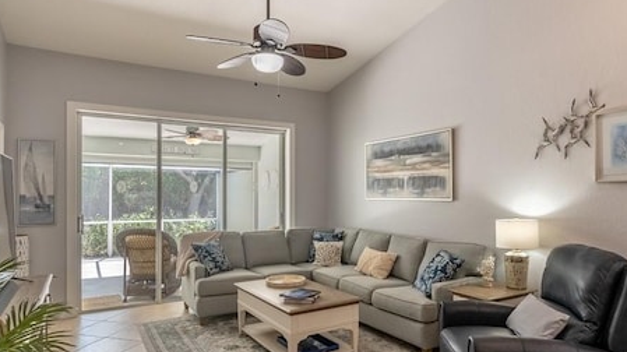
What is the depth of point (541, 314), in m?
2.445
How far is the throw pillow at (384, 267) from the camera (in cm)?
435.9
